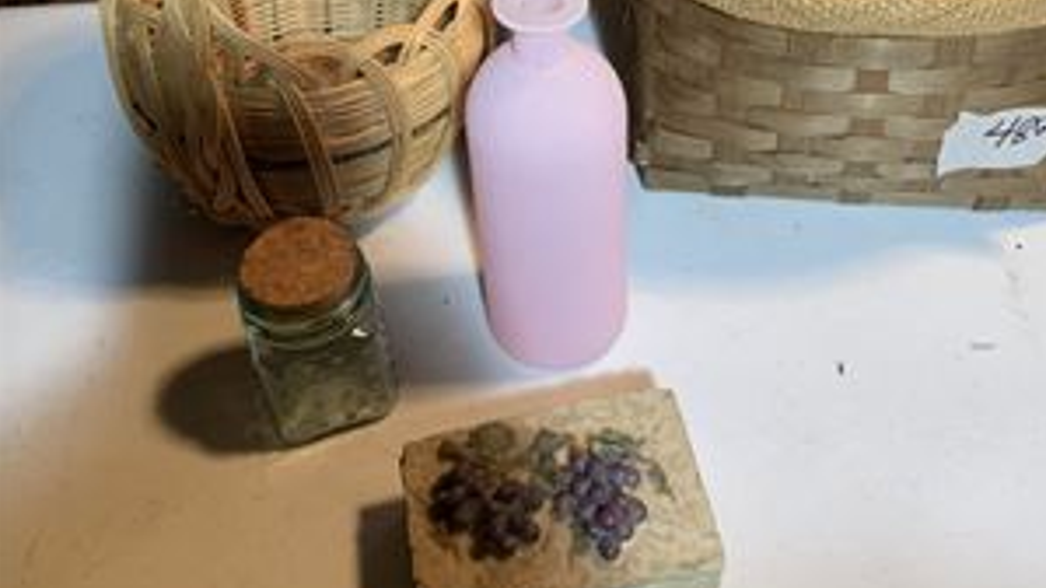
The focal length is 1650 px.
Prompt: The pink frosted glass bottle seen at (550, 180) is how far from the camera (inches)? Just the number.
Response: 33.3

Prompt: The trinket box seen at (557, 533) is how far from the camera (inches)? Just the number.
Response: 31.2

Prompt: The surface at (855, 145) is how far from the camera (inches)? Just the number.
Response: 37.1

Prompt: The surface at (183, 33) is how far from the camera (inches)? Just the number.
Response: 33.2

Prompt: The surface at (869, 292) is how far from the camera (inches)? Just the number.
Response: 37.8

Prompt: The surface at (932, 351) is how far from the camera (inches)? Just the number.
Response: 36.7

